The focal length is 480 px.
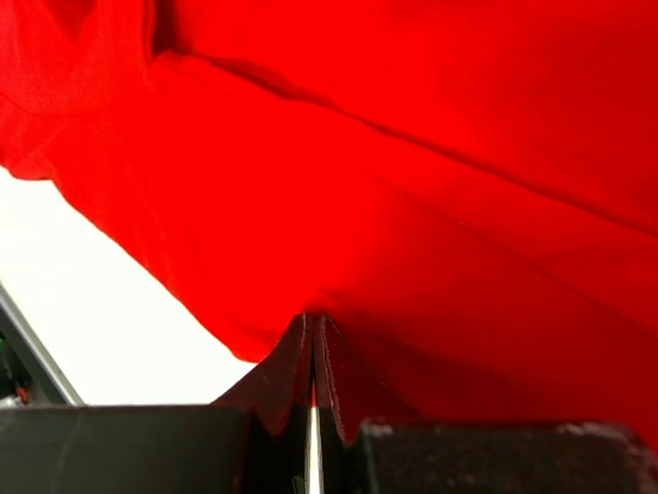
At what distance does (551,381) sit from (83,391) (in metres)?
0.35

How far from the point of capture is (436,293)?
115 mm

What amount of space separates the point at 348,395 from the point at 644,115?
0.07 metres

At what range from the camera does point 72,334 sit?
322 millimetres

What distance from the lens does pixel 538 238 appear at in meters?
0.10

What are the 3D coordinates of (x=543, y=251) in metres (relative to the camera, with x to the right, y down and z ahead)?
(0.044, 0.001, 0.099)

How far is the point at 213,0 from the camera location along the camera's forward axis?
14.1 cm

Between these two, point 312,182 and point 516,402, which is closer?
point 516,402

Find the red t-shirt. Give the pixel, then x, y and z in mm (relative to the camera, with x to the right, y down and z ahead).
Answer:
[430, 188], at (23, -13, 111)

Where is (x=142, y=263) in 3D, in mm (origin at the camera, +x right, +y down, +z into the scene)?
(-83, 8, 209)

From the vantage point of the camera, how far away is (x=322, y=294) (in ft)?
0.46

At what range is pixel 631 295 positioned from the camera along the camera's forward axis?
91 millimetres

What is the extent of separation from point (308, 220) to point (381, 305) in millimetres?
33

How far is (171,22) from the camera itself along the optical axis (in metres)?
0.16

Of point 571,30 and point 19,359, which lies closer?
point 571,30

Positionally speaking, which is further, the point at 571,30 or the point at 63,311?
the point at 63,311

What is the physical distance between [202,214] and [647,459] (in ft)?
0.51

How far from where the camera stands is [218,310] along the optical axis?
17.4cm
